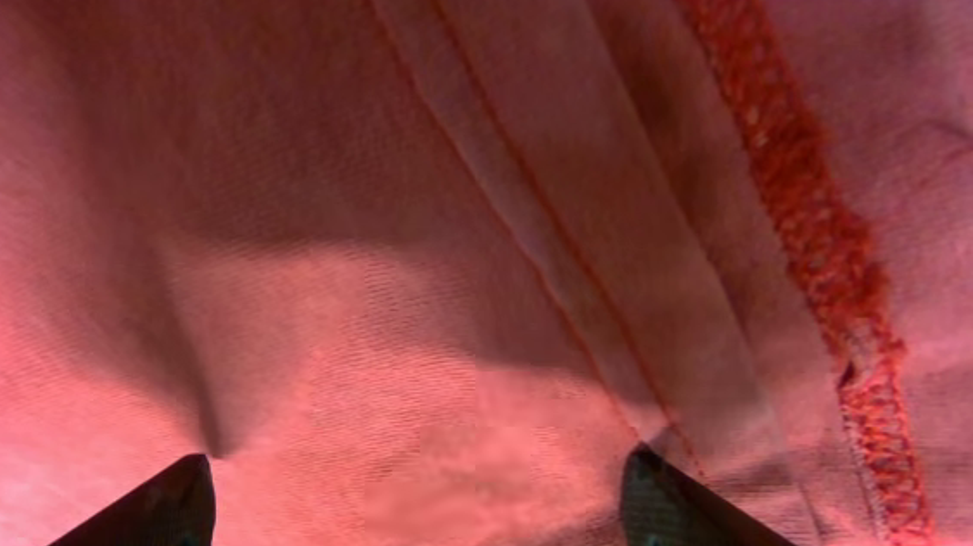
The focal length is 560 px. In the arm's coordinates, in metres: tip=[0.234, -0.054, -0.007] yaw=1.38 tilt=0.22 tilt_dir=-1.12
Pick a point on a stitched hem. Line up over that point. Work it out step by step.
Stitched hem: at (837, 272)
Where the gripper would land: (421, 463)
Error right in the picture ≈ 0.052 m
Error up in the picture ≈ 0.045 m
Picture right, in the arm's axes = (cos(yaw), sin(yaw)) = (cos(1.38), sin(1.38)) = (0.190, 0.982)
Picture up, in the arm's axes = (-sin(yaw), cos(yaw)) = (-0.982, 0.190)
Move = error right * picture right + error up * picture up = 0.052 * (0.190, 0.982) + 0.045 * (-0.982, 0.190) = (-0.034, 0.060) m
Target = tip + move = (0.234, -0.054) + (-0.034, 0.060) = (0.200, 0.006) m
Distance to move = sqrt((-0.034)^2 + 0.060^2) = 0.069 m
Lined up already (within 0.02 m)? 0.069 >= 0.02, so no
